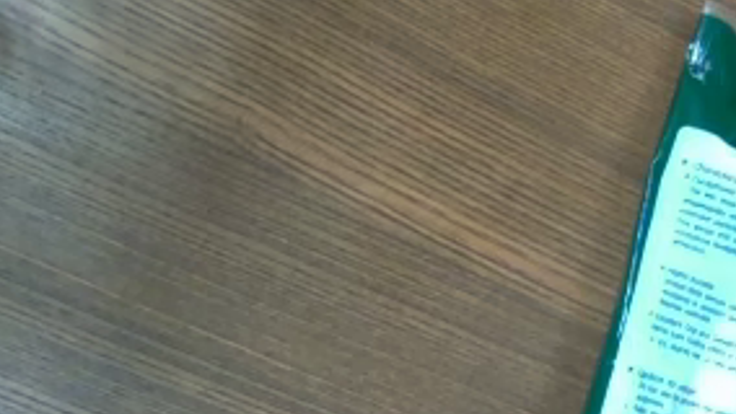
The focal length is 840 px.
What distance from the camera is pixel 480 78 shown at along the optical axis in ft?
0.900

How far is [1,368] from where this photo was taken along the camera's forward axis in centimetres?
25.3

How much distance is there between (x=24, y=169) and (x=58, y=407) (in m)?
0.073

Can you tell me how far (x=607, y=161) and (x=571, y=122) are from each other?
0.018 meters

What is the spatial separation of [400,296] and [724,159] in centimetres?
11.4

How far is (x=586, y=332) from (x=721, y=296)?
44mm

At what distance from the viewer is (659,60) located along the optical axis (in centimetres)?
28.1

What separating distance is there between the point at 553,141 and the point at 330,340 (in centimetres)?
9.7

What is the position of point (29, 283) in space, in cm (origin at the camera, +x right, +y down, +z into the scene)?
(-10.3, 2.3, 25.6)

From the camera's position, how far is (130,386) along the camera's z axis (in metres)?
0.257

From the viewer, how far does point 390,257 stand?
0.267m

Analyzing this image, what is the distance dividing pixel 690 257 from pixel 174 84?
0.563ft

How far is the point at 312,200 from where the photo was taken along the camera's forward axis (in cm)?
26.6

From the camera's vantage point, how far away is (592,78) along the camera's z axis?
278 mm

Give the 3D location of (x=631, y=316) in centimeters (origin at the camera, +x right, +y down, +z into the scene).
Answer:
(8.2, 3.4, 26.1)

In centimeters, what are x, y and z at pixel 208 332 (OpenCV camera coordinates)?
(-4.9, 3.9, 26.0)

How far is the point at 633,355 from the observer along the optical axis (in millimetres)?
259

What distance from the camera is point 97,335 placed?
257 mm
